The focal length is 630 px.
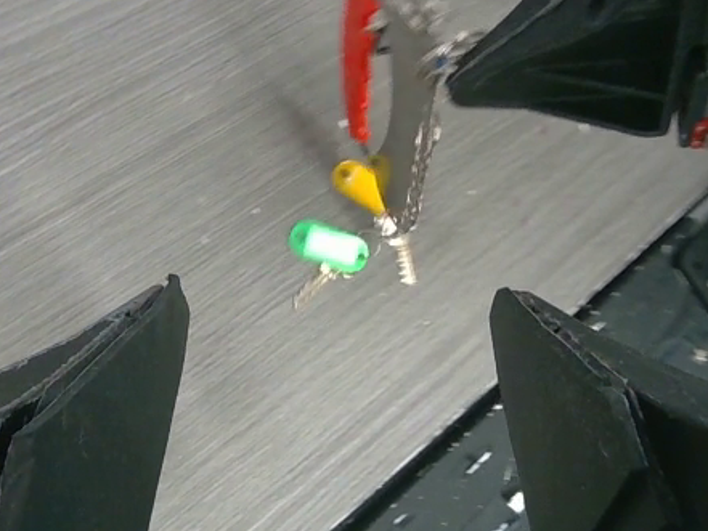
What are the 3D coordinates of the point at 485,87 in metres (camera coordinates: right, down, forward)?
(0.048, -0.065, 0.226)

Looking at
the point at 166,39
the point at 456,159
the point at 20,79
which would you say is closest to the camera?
the point at 20,79

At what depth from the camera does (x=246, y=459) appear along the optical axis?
349 mm

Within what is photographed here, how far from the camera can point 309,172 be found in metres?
0.38

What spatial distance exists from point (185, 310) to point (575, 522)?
0.10 metres

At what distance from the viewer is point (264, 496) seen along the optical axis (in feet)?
1.15

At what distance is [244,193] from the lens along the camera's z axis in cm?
36.7

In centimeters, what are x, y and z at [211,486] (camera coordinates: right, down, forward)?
(-7.6, 11.7, 34.2)

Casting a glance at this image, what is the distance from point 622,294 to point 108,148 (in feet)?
1.15

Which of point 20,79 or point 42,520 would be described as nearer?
point 42,520

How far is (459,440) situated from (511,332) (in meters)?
0.28

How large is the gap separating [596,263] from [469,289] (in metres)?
0.10

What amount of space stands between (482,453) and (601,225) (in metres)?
0.18

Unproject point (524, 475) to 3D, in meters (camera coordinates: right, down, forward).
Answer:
(0.034, 0.042, 0.128)

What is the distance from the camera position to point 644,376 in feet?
0.30

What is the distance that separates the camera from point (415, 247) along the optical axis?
0.40 meters

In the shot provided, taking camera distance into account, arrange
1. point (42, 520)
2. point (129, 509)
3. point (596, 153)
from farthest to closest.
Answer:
point (596, 153) > point (129, 509) > point (42, 520)

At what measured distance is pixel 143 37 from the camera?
359mm

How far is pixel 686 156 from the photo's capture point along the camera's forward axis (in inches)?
18.92

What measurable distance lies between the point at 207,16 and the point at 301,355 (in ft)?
0.69

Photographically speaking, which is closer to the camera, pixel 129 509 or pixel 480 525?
pixel 129 509

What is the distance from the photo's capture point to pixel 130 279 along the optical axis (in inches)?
13.44
